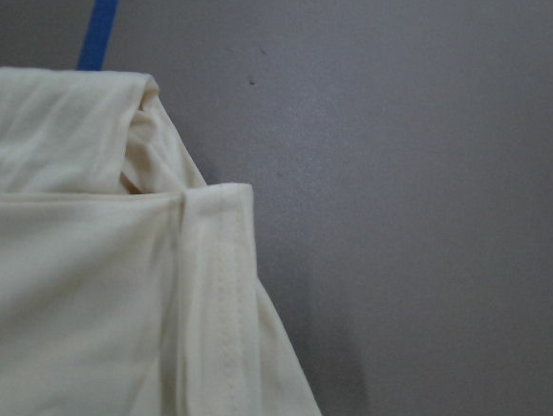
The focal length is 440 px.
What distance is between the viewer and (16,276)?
143 millimetres

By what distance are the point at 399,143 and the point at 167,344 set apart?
0.151 meters

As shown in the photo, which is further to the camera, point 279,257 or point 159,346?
point 279,257

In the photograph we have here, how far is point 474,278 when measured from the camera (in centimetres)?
21.5

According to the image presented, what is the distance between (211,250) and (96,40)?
0.115m

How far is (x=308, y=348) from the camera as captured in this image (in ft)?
0.595

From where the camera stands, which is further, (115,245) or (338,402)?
(338,402)

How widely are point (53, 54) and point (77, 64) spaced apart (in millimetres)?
11

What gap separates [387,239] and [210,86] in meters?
0.111

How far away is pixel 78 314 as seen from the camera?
150 mm

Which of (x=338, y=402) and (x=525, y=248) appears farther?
(x=525, y=248)

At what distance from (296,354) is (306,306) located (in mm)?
20

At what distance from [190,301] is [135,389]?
0.034 m

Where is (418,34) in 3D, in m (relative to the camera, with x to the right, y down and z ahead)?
(0.086, -0.104, 0.264)

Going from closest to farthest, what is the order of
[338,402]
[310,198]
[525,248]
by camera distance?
[338,402] < [310,198] < [525,248]

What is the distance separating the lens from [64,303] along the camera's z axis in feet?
0.487

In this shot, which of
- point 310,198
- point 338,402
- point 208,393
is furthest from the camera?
point 310,198

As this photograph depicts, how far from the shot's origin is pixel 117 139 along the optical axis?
0.545 feet

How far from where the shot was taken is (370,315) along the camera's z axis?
0.193 m

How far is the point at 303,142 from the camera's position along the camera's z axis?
0.705ft

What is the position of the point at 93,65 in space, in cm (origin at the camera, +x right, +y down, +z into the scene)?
(-8.2, -6.3, 19.8)

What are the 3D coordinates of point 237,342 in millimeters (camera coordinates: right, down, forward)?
(-14, 48, 158)

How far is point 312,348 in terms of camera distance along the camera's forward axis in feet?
0.597
